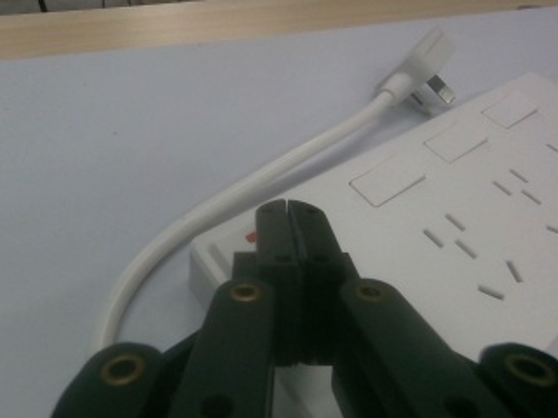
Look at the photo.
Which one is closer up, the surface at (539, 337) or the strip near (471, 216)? The surface at (539, 337).
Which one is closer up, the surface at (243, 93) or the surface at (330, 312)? The surface at (330, 312).
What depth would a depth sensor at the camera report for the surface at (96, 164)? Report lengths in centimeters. Approx. 16.2 cm.
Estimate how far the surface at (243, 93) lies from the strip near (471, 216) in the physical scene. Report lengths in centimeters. Approx. 13.0 cm.
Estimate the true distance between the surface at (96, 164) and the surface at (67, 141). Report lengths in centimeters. Approx. 2.1 cm.
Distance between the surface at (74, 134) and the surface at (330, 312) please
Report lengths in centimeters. Approx. 15.3 cm.
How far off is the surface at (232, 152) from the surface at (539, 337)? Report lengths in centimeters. Approx. 13.4 cm.
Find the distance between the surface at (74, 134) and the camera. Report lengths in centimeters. Approx. 17.1 cm.
